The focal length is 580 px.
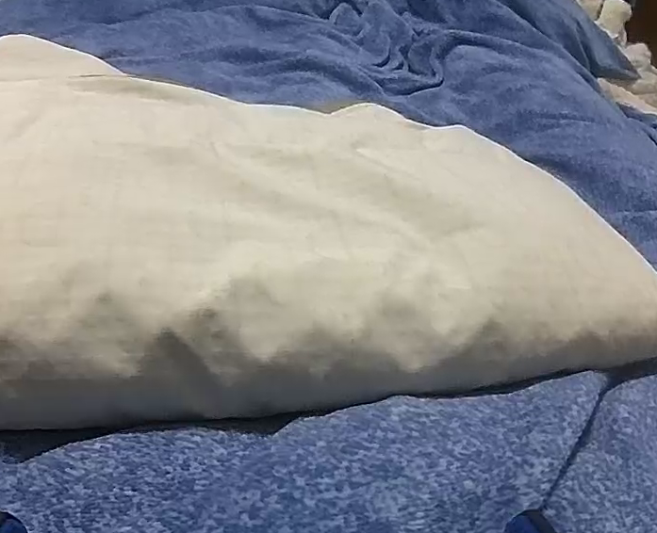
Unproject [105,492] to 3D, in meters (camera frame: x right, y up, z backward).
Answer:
(-0.055, -0.055, -0.128)

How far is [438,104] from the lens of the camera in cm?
66.4

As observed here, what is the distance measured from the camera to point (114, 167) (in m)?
0.199

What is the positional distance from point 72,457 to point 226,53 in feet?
2.366

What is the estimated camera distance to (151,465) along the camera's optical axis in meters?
0.142

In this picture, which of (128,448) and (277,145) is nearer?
(128,448)

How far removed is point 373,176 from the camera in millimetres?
217

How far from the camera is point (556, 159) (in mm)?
481

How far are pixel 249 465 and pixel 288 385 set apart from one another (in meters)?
0.033

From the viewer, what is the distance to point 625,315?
0.184 m

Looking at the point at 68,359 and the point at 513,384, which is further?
the point at 513,384

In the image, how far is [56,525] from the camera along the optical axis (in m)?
0.115

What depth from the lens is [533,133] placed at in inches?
21.47

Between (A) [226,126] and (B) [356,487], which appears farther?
(A) [226,126]

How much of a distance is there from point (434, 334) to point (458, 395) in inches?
0.88

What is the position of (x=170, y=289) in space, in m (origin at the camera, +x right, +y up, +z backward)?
(-0.044, -0.006, -0.160)

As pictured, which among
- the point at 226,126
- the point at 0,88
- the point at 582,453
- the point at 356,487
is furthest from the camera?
the point at 0,88

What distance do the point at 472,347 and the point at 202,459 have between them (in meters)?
0.085

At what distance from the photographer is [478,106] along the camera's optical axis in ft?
2.103

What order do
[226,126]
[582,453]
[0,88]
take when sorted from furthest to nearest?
1. [0,88]
2. [226,126]
3. [582,453]

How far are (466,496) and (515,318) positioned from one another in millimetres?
70

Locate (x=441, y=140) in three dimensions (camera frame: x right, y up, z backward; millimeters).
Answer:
(55, 61, -274)

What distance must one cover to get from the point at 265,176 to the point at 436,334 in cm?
8.8
